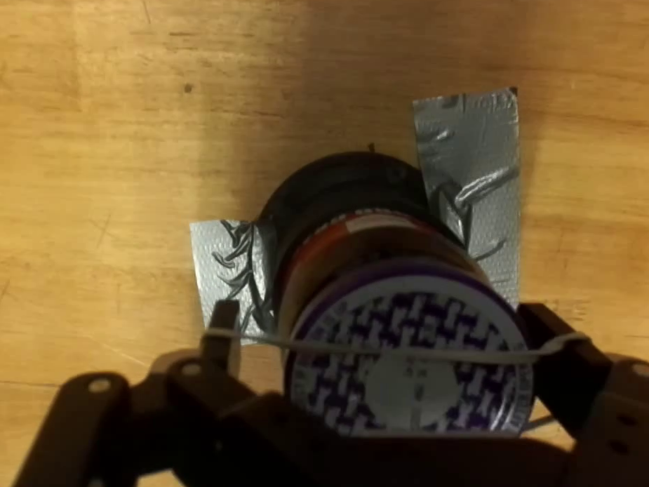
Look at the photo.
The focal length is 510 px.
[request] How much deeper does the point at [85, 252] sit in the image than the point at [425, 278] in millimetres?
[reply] That's about 119 mm.
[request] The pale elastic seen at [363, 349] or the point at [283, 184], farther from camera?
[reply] That's the point at [283, 184].
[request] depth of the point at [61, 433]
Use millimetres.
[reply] Somewhere near 89 mm.
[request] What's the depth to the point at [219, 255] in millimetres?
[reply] Roughly 258 mm.
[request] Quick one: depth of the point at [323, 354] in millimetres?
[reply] 139 mm.
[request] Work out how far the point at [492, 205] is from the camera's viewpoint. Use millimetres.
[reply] 254 mm.
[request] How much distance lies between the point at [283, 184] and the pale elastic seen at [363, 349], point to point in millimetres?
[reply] That's roughly 128 mm.
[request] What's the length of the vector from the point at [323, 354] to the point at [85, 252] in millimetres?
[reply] 172 mm
